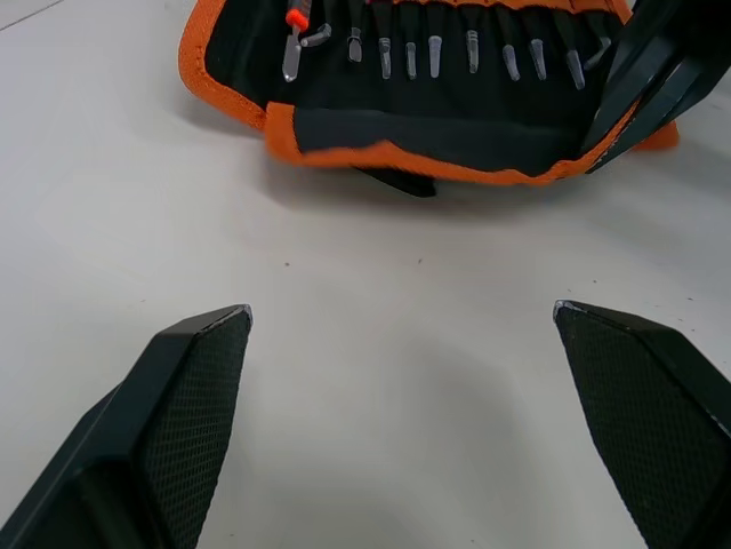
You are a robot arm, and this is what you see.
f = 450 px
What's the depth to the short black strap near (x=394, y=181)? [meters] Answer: 0.173 m
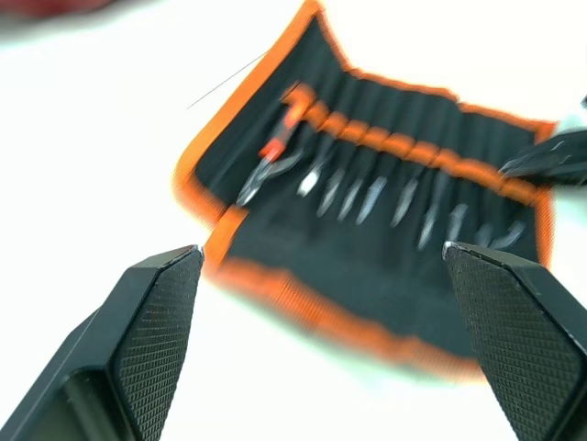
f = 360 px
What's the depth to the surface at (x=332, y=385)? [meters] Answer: 0.158 m
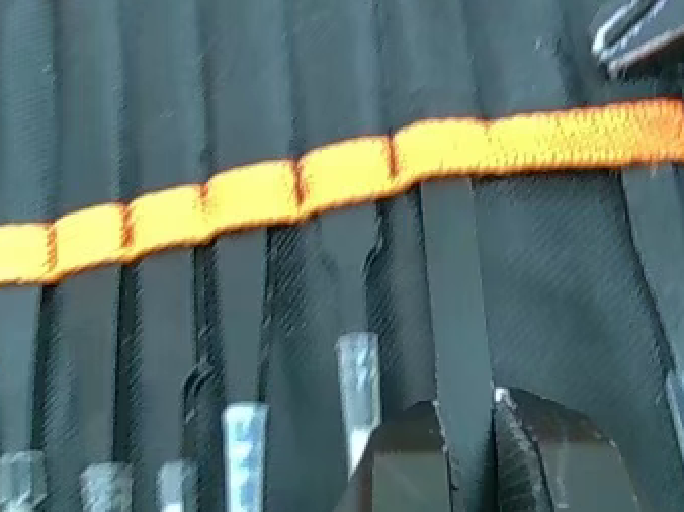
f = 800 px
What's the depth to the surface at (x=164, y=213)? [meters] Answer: 0.130 m
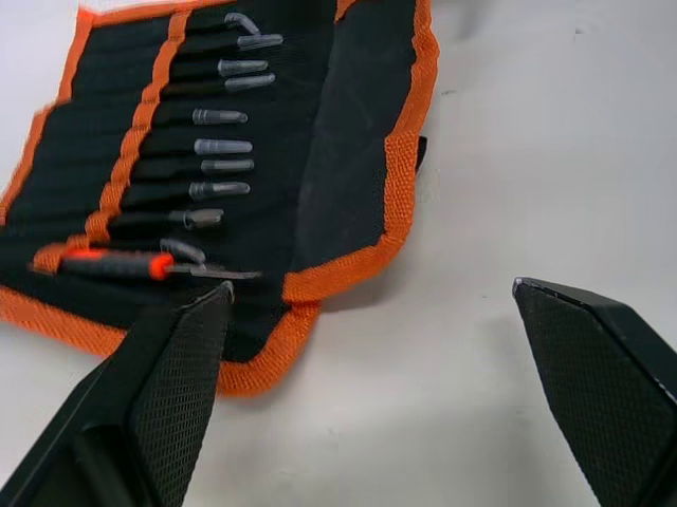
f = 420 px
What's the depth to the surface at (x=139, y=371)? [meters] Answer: 0.062 m
